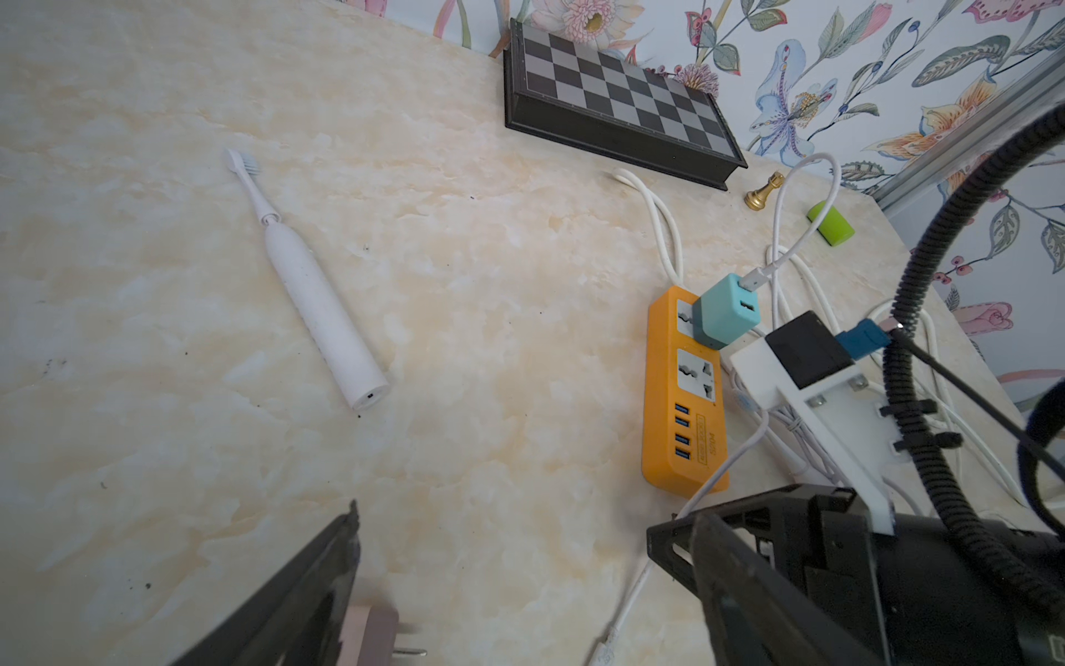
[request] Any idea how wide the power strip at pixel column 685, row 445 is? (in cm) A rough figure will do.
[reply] Approx. 6 cm
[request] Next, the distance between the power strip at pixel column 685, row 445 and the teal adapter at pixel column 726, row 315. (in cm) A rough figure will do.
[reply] Approx. 10 cm
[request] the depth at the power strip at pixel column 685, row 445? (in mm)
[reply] Approx. 255 mm
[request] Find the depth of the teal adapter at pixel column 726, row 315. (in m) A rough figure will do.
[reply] Approx. 0.28 m
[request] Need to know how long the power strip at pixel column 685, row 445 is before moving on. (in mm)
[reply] Approx. 159 mm
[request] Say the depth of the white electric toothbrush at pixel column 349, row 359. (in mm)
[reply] Approx. 220 mm
